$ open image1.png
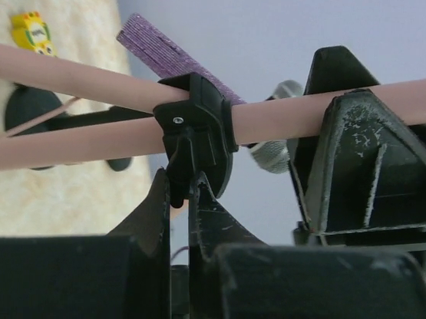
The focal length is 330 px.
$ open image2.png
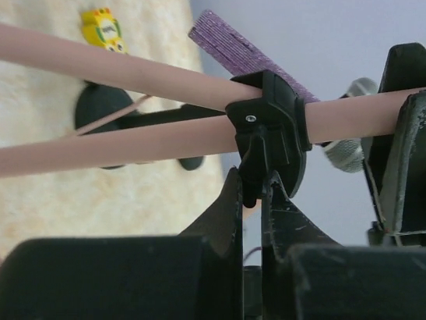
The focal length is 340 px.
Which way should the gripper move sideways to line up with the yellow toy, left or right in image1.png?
left
